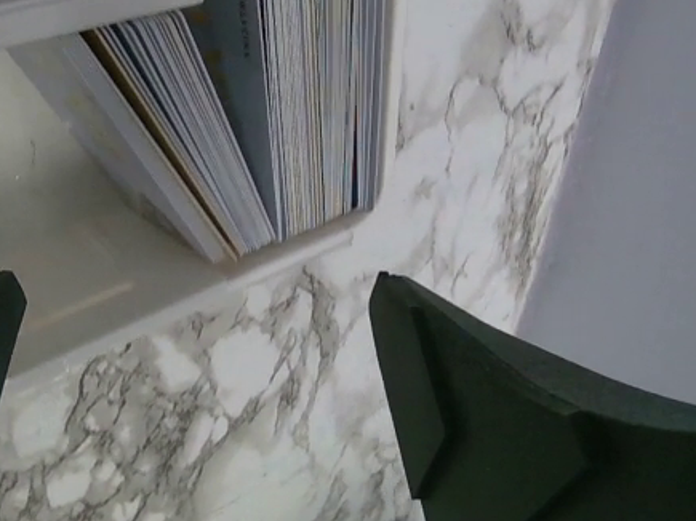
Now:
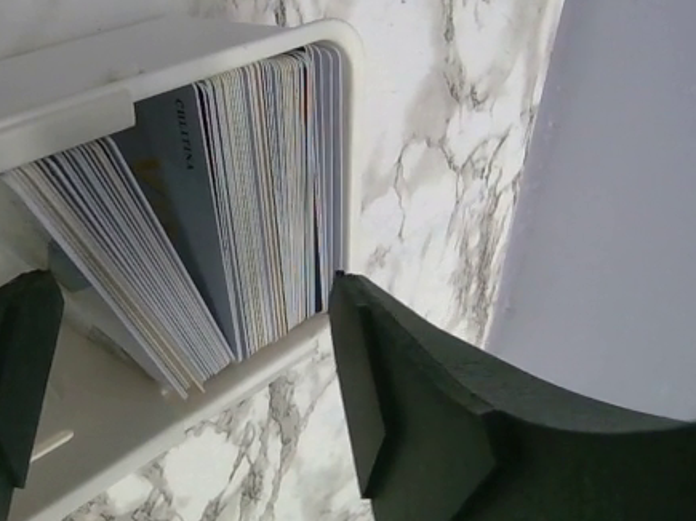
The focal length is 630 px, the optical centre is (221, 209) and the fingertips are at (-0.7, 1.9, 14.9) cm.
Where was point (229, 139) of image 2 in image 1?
[282, 30]
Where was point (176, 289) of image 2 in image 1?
[230, 161]
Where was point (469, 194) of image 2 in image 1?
[519, 139]
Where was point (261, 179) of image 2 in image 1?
[312, 68]
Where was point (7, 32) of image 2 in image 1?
out of view
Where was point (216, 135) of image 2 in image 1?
[271, 24]
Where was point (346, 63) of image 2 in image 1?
out of view
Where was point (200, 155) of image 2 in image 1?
[256, 43]
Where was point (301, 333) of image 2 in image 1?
[337, 225]
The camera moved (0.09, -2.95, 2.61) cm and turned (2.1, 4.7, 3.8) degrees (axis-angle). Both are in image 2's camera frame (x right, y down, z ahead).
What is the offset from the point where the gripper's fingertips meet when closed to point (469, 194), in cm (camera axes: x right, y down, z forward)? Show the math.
Same point in image 1: (519, 139)
Lens distortion: small
With the camera's turn undone = (519, 139) rotated by (-2.1, -4.7, -3.8) degrees = (453, 147)
Disparity in y = 147 - 194 = -47 px
Pixels from centre = 147 - 209 = -62 px
Depth = (focal length × move down - pixels from centre × move ahead) / disparity = (630 × (-2.95) - (-62) × 2.61) / (-47) = (-1858.5 - (-161.82)) / (-47) = -1696.68 / (-47) = 36.1 cm
Right of the camera ≈ 14.4 cm
Down from the camera ≈ -0.9 cm
Offset = (right, down, depth) - fingertips = (14.4, -0.9, 36.1) - (-0.7, 1.9, 14.9) = (15.1, -2.8, 21.2) cm
Between the fingers? no
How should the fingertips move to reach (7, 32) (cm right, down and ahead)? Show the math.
Same point in image 1: out of view, so can't triangulate
Depth ≈ 16.0 cm
Right of the camera = (x - centre x) × depth / focal length = (7 - 221) × 16.0 / 630 = -5.4 cm
Down from the camera = (y - centre y) × depth / focal length = (32 - 209) × 16.0 / 630 = -4.5 cm
Offset = (right, down, depth) - fingertips = (-5.4, -4.5, 16.0) - (-0.7, 1.9, 14.9) = (-4.7, -6.4, 1.1) cm
Between the fingers? no
